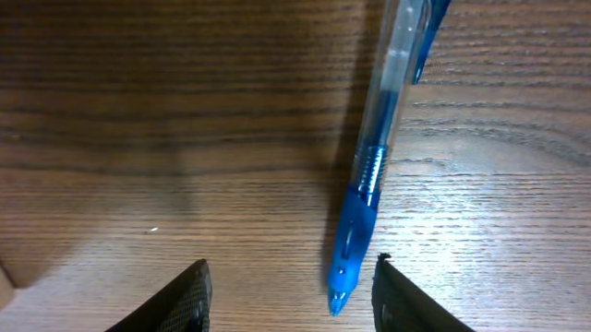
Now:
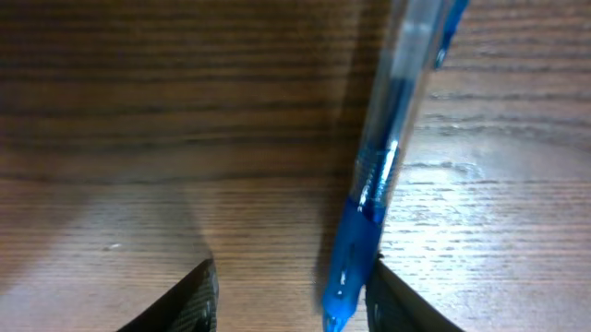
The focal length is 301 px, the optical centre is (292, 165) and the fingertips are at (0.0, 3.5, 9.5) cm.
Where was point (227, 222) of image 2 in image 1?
[249, 209]
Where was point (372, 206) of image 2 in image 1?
[368, 191]
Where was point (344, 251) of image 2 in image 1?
[346, 232]
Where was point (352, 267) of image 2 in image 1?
[352, 245]
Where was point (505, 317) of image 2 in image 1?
[487, 298]
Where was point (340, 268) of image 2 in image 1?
[342, 247]
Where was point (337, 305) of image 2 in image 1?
[340, 279]
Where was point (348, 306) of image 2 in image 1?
[349, 282]
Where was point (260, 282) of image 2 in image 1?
[274, 263]
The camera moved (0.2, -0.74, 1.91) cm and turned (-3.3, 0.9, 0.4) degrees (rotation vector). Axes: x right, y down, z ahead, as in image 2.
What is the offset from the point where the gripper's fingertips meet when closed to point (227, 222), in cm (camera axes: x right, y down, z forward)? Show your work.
Same point in image 1: (249, 209)
Lens distortion: small
Without the rotation = (249, 209) rotated by (3.3, -0.9, -0.4) degrees = (245, 192)
Parallax in y = 192 - 222 = -30 px
Pixels from centre = 192 - 165 = 27 px
Depth = (focal length * move down - pixels from centre * move ahead) / parallax = (301 * (-0.74) - 27 * 1.91) / (-30) = (-222.74 - 51.57) / (-30) = -274.31 / (-30) = 9.1 cm
Right of the camera = (x - centre x) * depth / focal length = (227 - 292) * 9.1 / 301 = -2.0 cm
Down from the camera = (y - centre y) * depth / focal length = (222 - 165) * 9.1 / 301 = 1.7 cm
From the fingertips = (right, down, depth) - fingertips = (-2.0, 1.7, 9.1) - (0.0, 3.5, 9.5) = (-2.0, -1.8, -0.4) cm
Between the fingers? maybe
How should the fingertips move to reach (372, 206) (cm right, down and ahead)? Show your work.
Same point in image 1: (368, 191)
Lens distortion: small
Without the rotation = (368, 191) rotated by (3.3, -0.9, -0.4) degrees = (363, 173)
Parallax in y = 173 - 206 = -33 px
Pixels from centre = 173 - 165 = 8 px
Depth = (focal length * move down - pixels from centre * move ahead) / parallax = (301 * (-0.74) - 8 * 1.91) / (-33) = (-222.74 - 15.28) / (-33) = -238.02 / (-33) = 7.2 cm
Right of the camera = (x - centre x) * depth / focal length = (372 - 292) * 7.2 / 301 = 1.9 cm
Down from the camera = (y - centre y) * depth / focal length = (206 - 165) * 7.2 / 301 = 1.0 cm
From the fingertips = (right, down, depth) - fingertips = (1.9, 1.0, 7.2) - (0.0, 3.5, 9.5) = (1.9, -2.5, -2.3) cm
Between the fingers? no
